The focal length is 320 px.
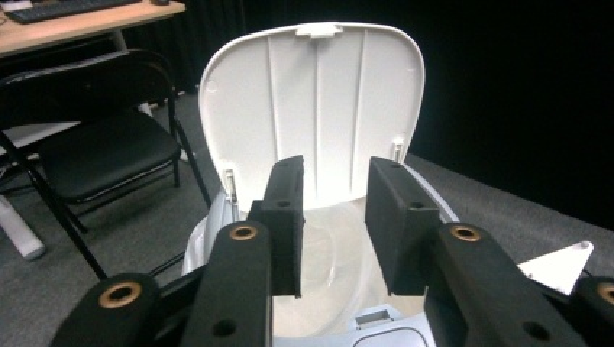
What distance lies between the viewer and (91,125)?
113.5cm

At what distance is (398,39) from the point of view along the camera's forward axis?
8.68 inches

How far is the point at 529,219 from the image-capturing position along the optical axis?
1.203 metres

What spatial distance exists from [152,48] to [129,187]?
0.984 metres

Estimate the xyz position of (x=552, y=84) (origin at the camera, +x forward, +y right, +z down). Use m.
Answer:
(1.015, 0.799, -0.291)

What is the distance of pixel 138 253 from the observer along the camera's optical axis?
4.024 feet

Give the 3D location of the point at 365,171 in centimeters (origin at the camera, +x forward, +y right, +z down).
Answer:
(28.3, 5.3, -0.2)

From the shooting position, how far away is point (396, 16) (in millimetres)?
1223

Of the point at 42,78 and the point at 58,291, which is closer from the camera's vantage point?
the point at 42,78

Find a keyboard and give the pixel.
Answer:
(55, 9)

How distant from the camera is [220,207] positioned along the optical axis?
0.806 ft

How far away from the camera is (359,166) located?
10.97 inches

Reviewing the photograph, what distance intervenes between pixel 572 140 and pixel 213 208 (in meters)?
1.277

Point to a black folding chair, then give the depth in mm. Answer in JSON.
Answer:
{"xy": [100, 145], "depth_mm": 1040}

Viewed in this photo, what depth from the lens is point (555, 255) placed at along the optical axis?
13.06 inches

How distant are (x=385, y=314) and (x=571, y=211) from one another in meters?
1.377

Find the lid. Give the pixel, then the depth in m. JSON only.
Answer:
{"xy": [319, 109], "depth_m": 0.237}

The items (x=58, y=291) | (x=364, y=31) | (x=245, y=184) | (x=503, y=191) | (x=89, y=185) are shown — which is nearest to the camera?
(x=364, y=31)

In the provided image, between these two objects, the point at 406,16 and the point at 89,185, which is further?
the point at 406,16

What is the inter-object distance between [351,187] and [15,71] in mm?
1751
